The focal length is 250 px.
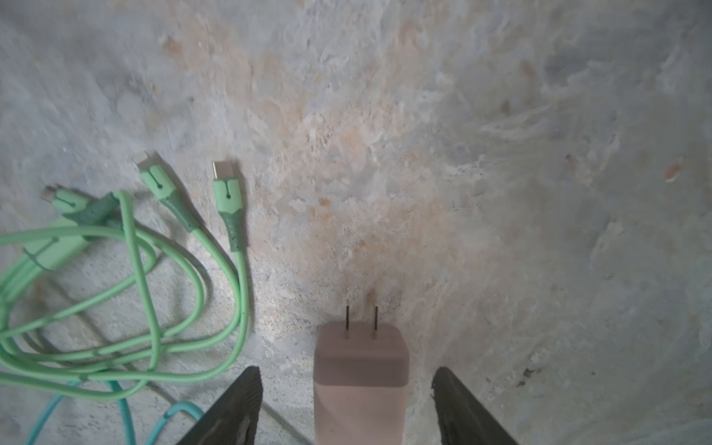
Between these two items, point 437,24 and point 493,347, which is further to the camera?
point 493,347

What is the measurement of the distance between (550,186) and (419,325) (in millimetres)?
93

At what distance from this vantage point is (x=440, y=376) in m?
0.087

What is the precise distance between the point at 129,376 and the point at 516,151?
220 mm

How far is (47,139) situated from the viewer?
0.385 ft

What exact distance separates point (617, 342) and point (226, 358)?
0.675ft

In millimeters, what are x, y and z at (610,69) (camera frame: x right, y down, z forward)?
(125, -73, 118)

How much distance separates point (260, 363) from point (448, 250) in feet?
0.371

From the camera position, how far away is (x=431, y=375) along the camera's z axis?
0.444 feet

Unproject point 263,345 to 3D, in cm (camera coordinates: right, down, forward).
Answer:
(-4.3, 5.4, 13.2)

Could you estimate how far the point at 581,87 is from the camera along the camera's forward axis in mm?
119

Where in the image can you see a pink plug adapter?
(361, 385)

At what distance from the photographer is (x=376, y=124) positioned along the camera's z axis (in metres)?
0.119

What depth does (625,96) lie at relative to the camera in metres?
0.119

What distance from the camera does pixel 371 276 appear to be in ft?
0.421

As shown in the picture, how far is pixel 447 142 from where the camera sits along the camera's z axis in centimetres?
12.1
